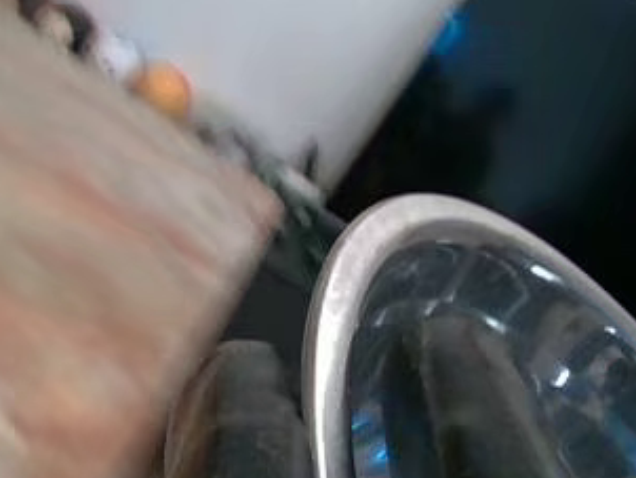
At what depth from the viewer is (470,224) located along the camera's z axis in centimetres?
16.4

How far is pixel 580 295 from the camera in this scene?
18.7 centimetres

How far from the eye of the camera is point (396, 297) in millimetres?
146

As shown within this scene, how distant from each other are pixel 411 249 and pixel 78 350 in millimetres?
284

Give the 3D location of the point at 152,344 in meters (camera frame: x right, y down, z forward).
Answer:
(-0.087, 0.056, 0.448)

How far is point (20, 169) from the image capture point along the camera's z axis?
556mm

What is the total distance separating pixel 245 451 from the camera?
71 millimetres

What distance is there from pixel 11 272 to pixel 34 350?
0.068m

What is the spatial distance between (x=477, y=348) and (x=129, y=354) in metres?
0.353

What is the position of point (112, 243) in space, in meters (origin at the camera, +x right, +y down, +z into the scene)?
(-0.130, 0.003, 0.544)

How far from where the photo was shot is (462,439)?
73 millimetres

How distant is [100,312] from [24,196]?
0.391 feet

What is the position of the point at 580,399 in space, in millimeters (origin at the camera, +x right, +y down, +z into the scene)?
(59, 36, 193)

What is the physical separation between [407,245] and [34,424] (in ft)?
0.753

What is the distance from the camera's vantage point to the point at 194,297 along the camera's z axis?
0.548 m

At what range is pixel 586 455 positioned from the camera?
0.192 metres

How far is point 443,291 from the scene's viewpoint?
0.548ft

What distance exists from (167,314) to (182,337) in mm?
22
